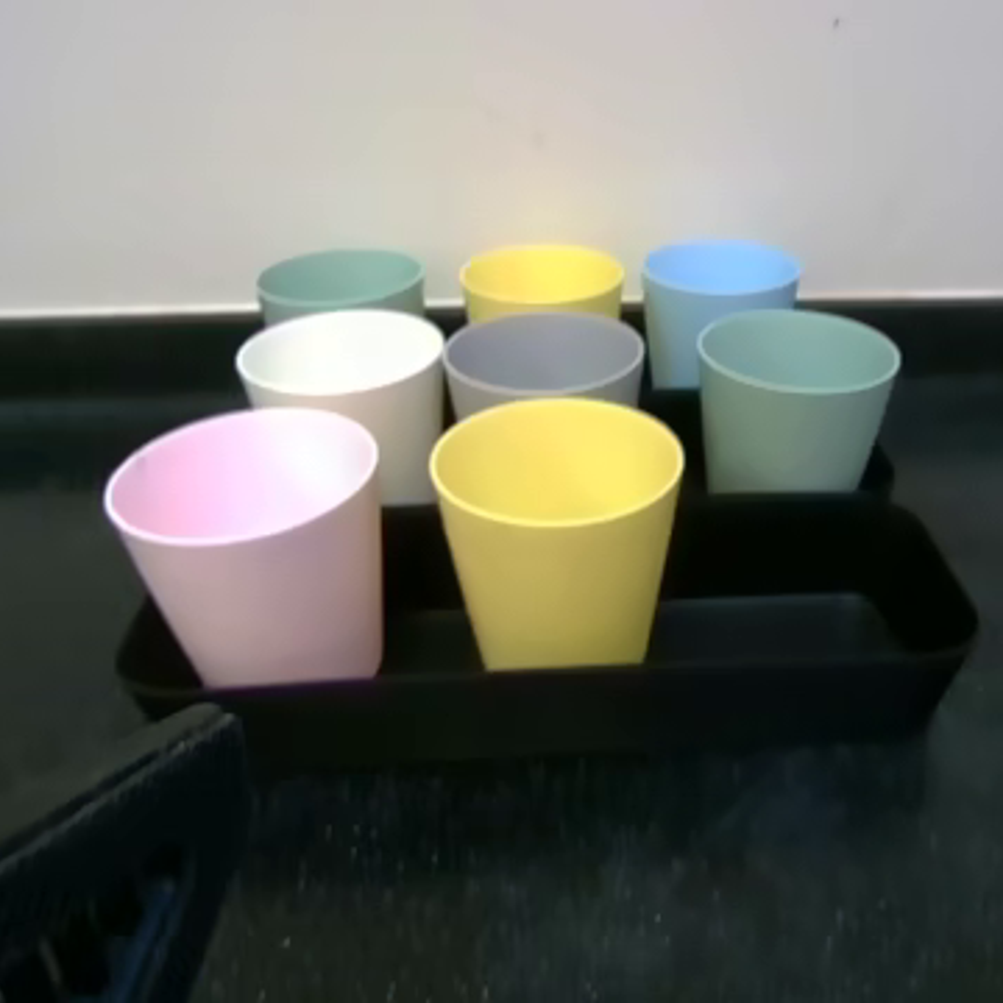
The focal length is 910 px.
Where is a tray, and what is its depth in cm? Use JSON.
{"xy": [812, 617], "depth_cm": 33.5}
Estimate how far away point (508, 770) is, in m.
0.28
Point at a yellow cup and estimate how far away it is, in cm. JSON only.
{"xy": [558, 469], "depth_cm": 31.0}
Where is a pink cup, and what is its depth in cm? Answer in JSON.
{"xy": [243, 589], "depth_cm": 24.5}
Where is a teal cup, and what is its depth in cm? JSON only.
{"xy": [801, 366], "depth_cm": 36.2}
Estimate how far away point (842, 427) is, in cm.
31.8
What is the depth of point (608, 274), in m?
0.42
